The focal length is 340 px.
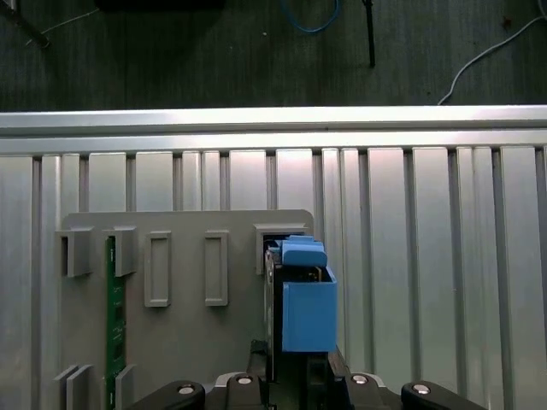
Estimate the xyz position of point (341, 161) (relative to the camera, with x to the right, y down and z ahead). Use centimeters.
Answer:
(5.8, -4.1, 29.3)

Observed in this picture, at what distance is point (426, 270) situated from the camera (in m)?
0.291

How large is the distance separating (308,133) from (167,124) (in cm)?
11.9

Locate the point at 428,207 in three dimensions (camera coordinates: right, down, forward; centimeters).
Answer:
(13.5, -0.1, 29.3)

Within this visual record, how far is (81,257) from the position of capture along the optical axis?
260mm

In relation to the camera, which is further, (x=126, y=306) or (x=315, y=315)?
(x=126, y=306)

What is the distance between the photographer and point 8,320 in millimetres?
277

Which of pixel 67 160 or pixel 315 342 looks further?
pixel 67 160

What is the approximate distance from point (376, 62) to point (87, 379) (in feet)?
3.891

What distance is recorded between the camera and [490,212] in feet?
0.966

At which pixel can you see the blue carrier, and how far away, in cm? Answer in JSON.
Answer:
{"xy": [308, 308], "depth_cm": 11.9}

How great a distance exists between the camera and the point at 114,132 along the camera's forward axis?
0.287 meters

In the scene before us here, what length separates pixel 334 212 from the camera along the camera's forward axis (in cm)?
29.0

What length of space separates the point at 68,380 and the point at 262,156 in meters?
0.227

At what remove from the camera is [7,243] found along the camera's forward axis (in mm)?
279

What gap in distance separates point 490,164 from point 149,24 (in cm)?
118.0

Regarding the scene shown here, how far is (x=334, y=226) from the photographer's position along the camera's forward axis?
28.9 cm

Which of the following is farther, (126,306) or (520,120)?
(520,120)
